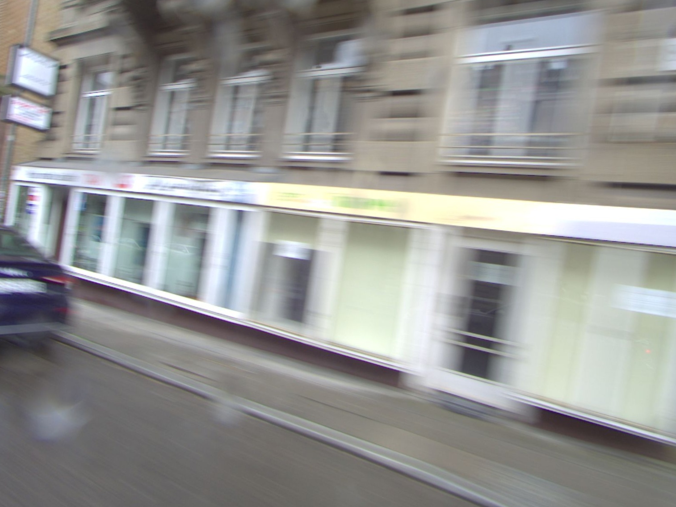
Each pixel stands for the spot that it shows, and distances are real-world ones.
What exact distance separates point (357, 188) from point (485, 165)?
163 cm

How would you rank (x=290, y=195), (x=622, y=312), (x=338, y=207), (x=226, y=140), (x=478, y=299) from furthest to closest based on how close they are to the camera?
(x=478, y=299)
(x=226, y=140)
(x=290, y=195)
(x=338, y=207)
(x=622, y=312)

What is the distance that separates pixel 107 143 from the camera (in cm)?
867

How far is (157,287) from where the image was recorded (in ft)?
23.5

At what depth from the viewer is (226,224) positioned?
257 inches

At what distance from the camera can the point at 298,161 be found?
6.44 metres

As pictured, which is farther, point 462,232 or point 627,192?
point 462,232

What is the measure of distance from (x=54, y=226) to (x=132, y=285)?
346 cm

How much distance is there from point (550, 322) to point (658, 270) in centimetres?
106

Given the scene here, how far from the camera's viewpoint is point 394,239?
558 cm

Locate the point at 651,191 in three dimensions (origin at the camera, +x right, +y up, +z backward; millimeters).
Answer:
(3048, 582, -4430)

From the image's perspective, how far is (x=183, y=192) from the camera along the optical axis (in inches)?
273

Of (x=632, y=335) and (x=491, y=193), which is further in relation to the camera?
(x=491, y=193)

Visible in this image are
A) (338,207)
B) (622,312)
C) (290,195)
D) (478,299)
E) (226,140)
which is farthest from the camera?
(478,299)

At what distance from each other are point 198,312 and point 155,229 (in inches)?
104

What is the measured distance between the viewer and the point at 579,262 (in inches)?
175

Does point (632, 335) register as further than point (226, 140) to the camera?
No

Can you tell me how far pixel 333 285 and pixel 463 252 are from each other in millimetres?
1650

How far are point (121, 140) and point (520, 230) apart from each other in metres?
7.55

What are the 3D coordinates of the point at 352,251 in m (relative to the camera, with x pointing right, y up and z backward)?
(0.18, 0.03, -5.84)

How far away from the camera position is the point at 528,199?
4.96 meters

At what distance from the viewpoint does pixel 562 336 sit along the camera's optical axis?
460 cm

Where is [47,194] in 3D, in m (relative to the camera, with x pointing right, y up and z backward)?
(-6.20, 1.20, -9.17)
